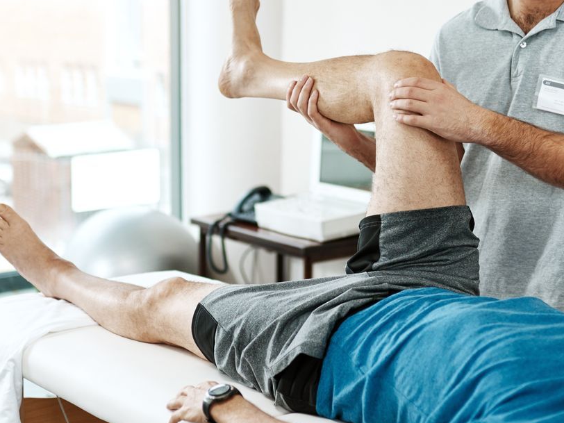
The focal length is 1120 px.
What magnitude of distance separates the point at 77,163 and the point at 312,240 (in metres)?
1.18

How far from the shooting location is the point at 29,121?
397 cm

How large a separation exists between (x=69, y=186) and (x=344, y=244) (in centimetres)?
123

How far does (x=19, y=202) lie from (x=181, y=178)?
67cm

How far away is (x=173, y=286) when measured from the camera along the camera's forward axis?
6.76 ft

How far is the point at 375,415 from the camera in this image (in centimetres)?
165

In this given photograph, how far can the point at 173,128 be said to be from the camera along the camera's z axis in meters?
4.31

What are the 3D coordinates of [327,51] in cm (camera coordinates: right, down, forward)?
(15, -54, 375)

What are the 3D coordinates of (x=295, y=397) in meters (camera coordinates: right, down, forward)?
(0.02, 0.28, 1.73)

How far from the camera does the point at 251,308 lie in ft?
6.15

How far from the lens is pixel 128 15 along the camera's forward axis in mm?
4109

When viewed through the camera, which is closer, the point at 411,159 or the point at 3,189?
the point at 411,159

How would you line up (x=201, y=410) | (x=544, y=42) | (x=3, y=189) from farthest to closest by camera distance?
(x=3, y=189), (x=544, y=42), (x=201, y=410)

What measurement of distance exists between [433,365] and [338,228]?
174 centimetres

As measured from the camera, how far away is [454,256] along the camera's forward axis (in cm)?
188

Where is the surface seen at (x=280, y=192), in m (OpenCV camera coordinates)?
(0.00, -0.07, 4.09)

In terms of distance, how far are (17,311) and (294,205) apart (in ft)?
4.70

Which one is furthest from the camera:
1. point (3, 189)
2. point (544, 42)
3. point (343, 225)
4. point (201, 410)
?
point (3, 189)

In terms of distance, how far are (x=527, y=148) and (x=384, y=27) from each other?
1812 millimetres

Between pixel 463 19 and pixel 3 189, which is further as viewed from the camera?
pixel 3 189

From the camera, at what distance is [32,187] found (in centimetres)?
400

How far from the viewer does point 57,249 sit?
13.3 ft

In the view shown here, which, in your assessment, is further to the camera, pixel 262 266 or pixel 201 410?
pixel 262 266
